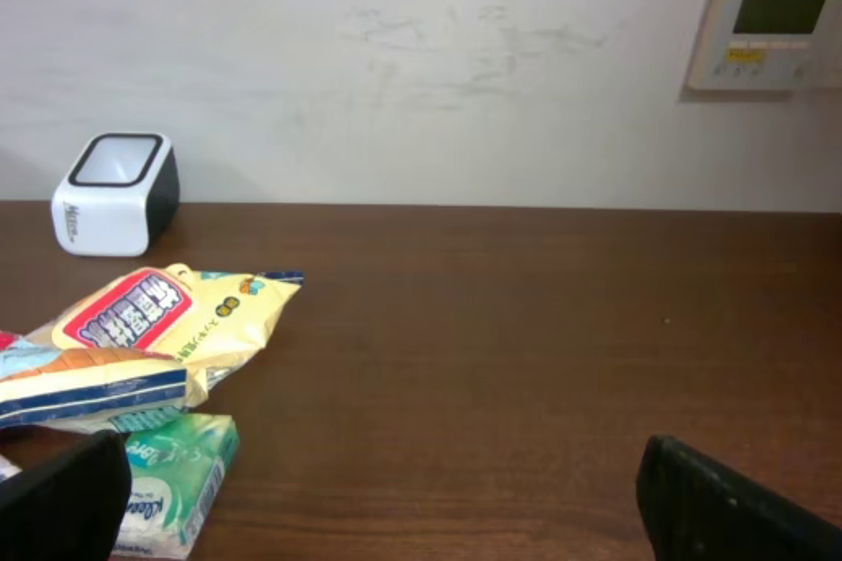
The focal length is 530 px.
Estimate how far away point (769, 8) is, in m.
0.532
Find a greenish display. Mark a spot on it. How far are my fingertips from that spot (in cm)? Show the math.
Where the fingertips would meet: pixel (380, 460), depth ~ 9.5 cm
Greenish display: pixel (784, 0), depth ~ 52.8 cm
Ahead = object depth - fingertip depth = 52.8 - 9.5 = 43.3 cm
Right of the fingertips ~ 40.9 cm
Down from the fingertips ~ -30.5 cm
Total distance = sqrt(ahead**2 + right**2 + down**2) = sqrt(43.3**2 + 40.9**2 + (-30.5)**2) = 66.9 cm
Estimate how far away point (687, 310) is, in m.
0.447
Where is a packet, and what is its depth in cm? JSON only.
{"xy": [179, 454], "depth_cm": 26.9}
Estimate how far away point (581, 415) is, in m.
0.337
